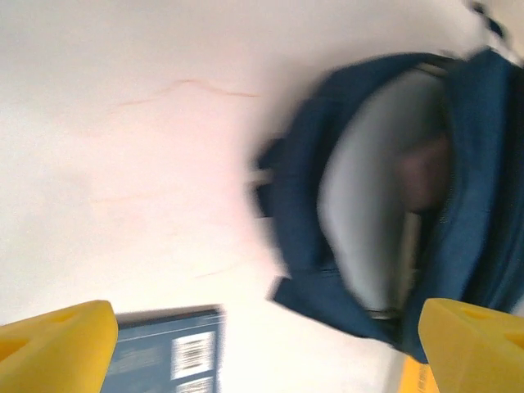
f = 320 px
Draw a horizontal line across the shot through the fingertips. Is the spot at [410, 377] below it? yes
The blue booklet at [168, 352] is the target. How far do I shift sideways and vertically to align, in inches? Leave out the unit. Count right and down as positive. [-3.1, 6.1]
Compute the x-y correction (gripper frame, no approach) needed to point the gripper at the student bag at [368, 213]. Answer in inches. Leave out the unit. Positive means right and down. [3.9, 3.0]
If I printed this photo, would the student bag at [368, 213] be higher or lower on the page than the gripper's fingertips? higher
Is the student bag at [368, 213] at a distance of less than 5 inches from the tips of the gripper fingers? no
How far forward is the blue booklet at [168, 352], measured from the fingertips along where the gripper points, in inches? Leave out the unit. 4.3
